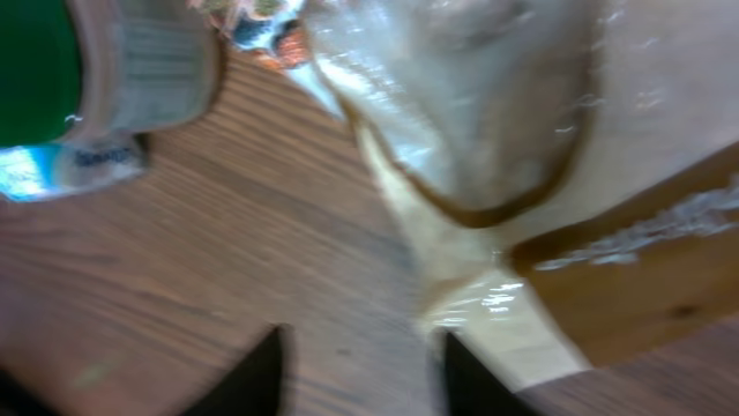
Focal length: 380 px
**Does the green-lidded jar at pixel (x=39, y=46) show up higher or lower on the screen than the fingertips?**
higher

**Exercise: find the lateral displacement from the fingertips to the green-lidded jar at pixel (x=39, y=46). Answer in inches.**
3.8 in to the left

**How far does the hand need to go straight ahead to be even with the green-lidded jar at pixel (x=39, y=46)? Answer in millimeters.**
47 mm

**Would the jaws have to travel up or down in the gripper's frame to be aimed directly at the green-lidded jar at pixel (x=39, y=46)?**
up

